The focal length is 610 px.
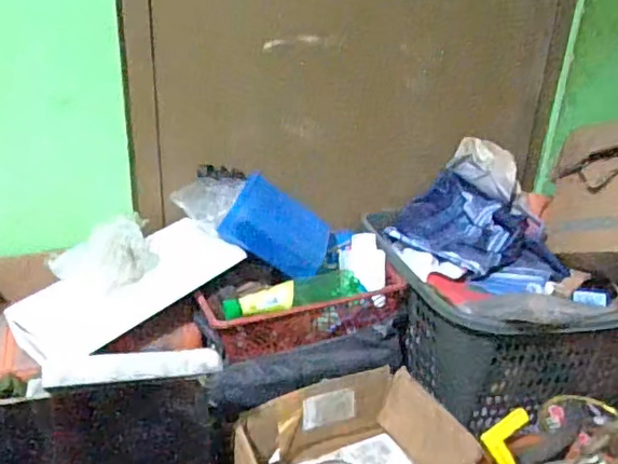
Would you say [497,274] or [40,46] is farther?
[497,274]

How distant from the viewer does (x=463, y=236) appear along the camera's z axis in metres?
1.11

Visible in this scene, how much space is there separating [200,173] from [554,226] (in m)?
0.67

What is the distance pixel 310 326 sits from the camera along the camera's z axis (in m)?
0.98

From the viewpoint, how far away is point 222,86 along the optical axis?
1.06 meters

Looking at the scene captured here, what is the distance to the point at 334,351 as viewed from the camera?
98.1 centimetres

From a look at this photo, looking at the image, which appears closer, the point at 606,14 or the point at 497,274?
the point at 497,274

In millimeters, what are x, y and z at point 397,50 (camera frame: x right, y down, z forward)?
(168, -344, 1148)

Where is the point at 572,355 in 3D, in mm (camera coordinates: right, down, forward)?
(436, 205, 1004)

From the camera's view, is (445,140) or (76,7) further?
(445,140)

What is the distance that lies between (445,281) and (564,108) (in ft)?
1.76

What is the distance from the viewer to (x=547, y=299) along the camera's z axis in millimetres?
858

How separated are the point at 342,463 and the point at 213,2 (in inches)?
30.28

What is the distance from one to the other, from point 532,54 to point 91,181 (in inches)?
34.76

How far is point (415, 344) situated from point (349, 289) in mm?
153

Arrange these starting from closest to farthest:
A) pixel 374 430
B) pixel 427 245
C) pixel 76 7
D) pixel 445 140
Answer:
pixel 76 7
pixel 374 430
pixel 427 245
pixel 445 140

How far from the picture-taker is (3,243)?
98.7 centimetres

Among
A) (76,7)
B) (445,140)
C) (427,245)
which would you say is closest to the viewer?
(76,7)

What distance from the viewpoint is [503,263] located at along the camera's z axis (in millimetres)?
1085

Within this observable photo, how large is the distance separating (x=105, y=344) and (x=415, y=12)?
79.3cm

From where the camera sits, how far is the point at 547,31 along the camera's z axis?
1.20 meters

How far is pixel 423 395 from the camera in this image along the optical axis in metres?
0.94

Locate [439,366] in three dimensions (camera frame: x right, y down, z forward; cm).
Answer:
(22.0, 22.6, 102.1)
